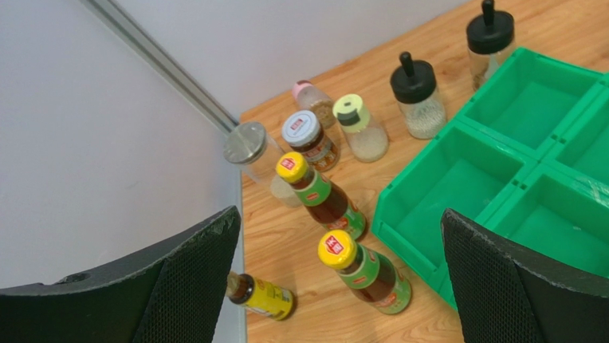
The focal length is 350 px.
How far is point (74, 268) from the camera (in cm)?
35.9
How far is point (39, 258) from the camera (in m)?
0.332
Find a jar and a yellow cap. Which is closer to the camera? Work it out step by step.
Jar: pixel (490, 29), depth ≈ 45.8 cm
Yellow cap: pixel (337, 249), depth ≈ 29.3 cm
Comparison: 29.3 < 45.8
Closer to the camera: yellow cap
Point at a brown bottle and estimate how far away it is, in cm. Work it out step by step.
Position in the image: (332, 210)
Edge pixels: (306, 208), (334, 184)
Apparent size = √((334 − 306)² + (208 − 184)²) = 37 px
Real size ≈ 4.4 cm
Depth = focal length × real size / apparent size = 350 × 4.4 / 37 = 41.6 cm
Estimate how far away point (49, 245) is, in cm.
34.5
